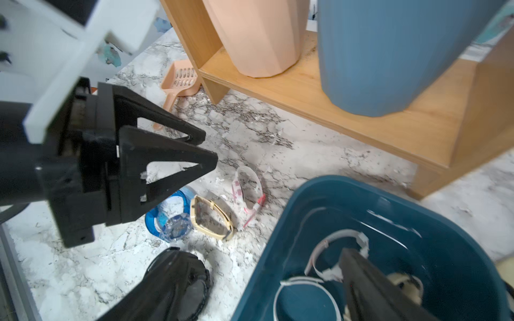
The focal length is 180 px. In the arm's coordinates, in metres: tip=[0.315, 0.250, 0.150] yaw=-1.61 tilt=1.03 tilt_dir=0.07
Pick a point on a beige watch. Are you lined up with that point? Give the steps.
Beige watch: pixel (199, 198)
Spot straight below the gripper: (277, 271)
Offset right in the image ~ -0.109 m
Offset up in the image ~ 0.084 m
Image right, in the arm's axes = (cos(yaw), sin(yaw)) = (cos(-1.61), sin(-1.61)) = (-0.039, -0.999)
Image up, in the arm's axes = (-sin(yaw), cos(yaw)) = (0.999, -0.039)
Move = offset right * image right + offset up * image up = -0.109 * (-0.039, -0.999) + 0.084 * (0.999, -0.039) = (0.088, 0.106) m
Goal = tip + move = (0.315, 0.250) + (0.088, 0.106) = (0.403, 0.356) m
Distance to move = sqrt(0.088**2 + 0.106**2) = 0.138 m
Lined up (within 0.02 m)? 0.138 >= 0.02, so no
